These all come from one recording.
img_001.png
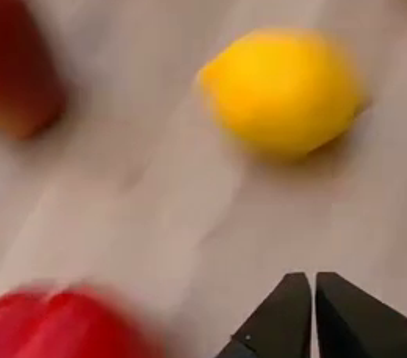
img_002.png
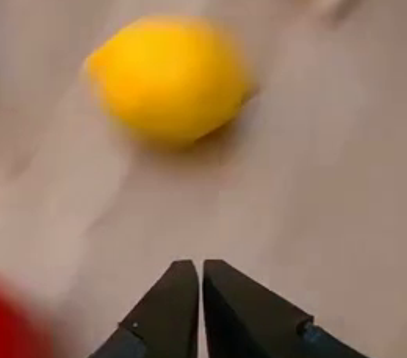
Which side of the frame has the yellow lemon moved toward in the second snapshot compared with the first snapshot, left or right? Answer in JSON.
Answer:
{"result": "left"}
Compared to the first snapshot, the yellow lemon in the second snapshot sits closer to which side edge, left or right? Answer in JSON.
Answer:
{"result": "left"}
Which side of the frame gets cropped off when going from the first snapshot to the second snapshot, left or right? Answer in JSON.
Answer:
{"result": "left"}
